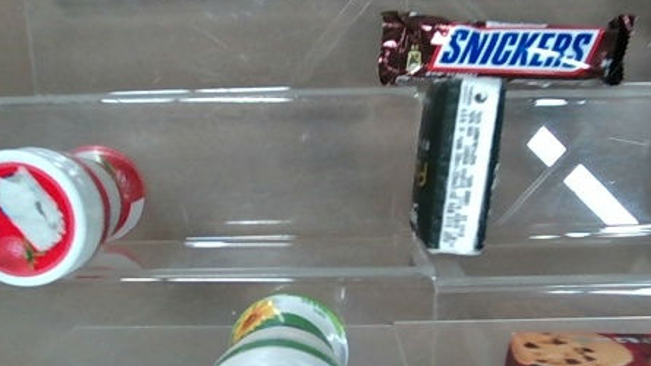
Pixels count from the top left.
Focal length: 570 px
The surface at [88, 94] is 0.0 centimetres above the table.
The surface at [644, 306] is 14.7 centimetres above the table.
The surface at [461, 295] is 14.4 centimetres above the table.
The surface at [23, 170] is 17.1 centimetres above the table.
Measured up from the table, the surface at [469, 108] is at 14.2 centimetres.
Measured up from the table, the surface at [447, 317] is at 14.4 centimetres.
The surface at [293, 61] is 0.0 centimetres above the table.
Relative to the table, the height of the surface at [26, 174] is 17.1 centimetres.
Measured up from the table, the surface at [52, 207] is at 17.1 centimetres.
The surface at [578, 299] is 14.5 centimetres above the table.
